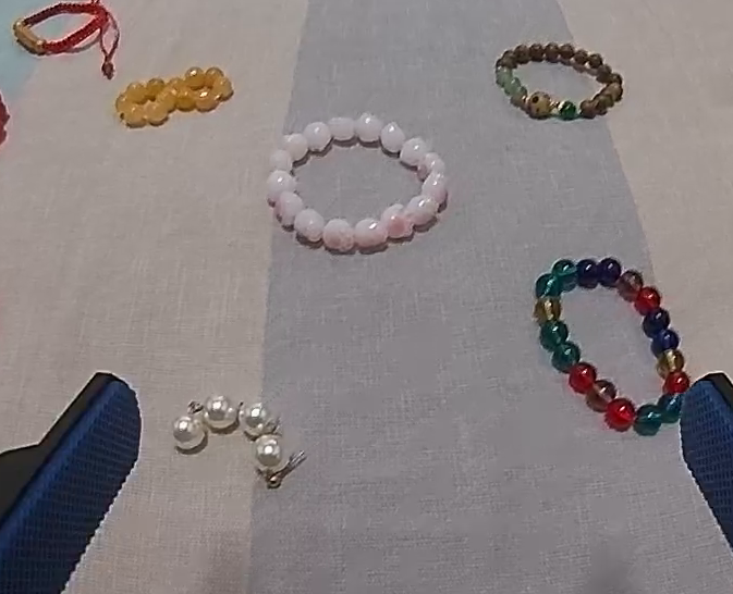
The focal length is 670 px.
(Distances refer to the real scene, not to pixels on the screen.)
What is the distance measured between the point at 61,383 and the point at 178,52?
195mm

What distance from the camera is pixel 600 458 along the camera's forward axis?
0.201 metres

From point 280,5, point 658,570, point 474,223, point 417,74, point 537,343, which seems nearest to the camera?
point 658,570

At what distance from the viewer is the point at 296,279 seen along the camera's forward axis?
0.245 m

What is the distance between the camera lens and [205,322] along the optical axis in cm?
23.4

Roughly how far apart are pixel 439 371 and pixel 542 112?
14.5 centimetres

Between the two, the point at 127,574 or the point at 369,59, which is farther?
the point at 369,59

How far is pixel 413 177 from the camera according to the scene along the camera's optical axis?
0.276 m

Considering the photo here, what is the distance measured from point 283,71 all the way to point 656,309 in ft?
0.688

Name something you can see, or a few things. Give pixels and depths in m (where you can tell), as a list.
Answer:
- pearl earrings [260,418]: 0.205 m
- colorful bead bracelet [606,344]

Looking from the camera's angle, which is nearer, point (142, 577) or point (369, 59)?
point (142, 577)

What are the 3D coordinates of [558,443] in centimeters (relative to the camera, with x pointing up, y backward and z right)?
(-4.8, -20.5, 6.0)

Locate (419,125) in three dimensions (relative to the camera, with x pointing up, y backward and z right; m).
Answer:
(0.077, -0.295, 0.024)

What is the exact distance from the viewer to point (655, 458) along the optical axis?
0.654 ft

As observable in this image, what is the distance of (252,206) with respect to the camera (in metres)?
0.266

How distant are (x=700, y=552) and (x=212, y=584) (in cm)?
14.5

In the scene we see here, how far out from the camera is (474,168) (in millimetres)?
279

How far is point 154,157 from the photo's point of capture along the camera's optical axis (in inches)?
11.13
